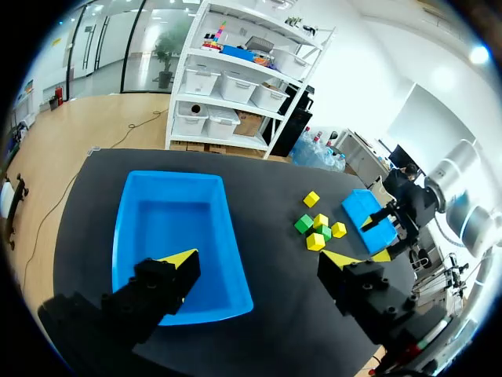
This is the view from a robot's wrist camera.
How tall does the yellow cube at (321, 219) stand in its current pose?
Around 1.1 in.
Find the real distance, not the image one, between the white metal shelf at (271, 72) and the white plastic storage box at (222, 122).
Around 25.2 in.
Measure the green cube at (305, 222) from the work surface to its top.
Around 1.1 in.
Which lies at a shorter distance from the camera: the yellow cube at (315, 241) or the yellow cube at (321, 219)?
The yellow cube at (315, 241).
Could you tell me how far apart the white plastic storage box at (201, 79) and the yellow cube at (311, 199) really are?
Around 50.0 in.
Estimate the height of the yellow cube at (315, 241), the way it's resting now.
Around 1.2 in.
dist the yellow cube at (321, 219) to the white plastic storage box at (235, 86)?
Around 50.8 in.
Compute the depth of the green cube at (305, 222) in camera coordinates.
Around 14.4 in.
